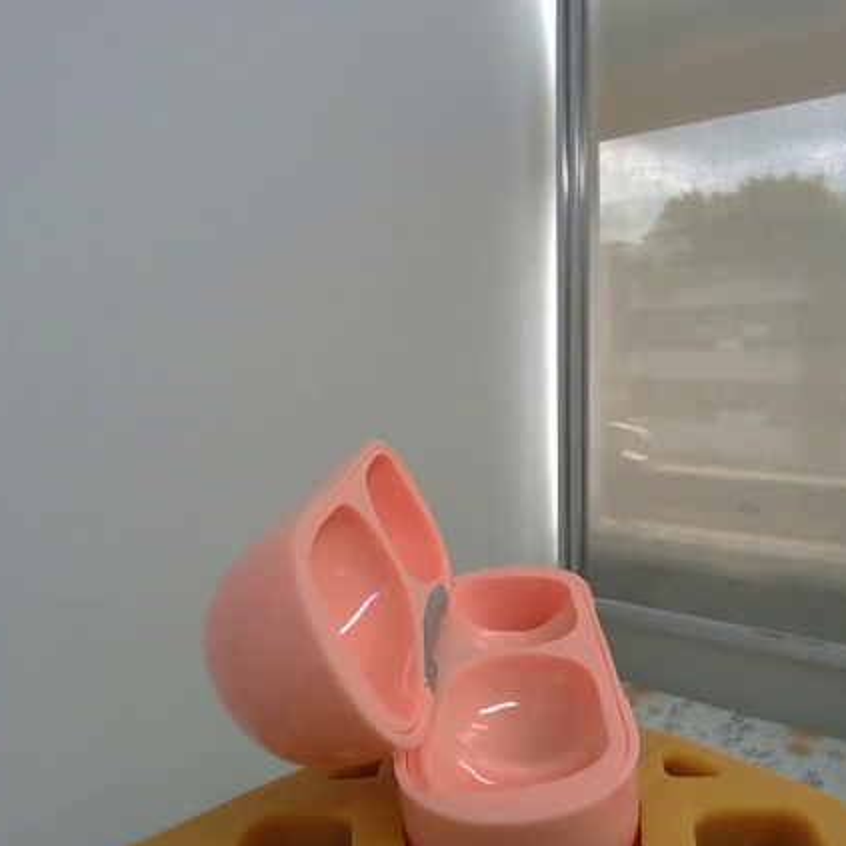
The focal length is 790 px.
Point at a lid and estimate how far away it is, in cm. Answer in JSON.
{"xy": [313, 629], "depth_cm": 5.8}
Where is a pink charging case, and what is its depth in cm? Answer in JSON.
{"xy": [517, 759], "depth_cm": 6.8}
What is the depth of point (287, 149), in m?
0.681
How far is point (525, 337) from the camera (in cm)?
98.1
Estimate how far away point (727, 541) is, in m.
0.988
